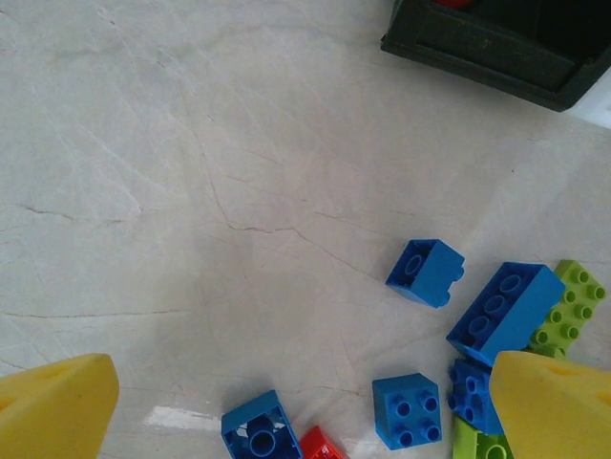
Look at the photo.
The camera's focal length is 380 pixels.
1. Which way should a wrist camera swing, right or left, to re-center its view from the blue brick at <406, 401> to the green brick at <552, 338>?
right
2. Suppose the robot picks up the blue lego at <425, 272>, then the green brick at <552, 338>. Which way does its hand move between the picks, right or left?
right
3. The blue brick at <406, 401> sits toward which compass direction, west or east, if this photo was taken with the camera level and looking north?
east
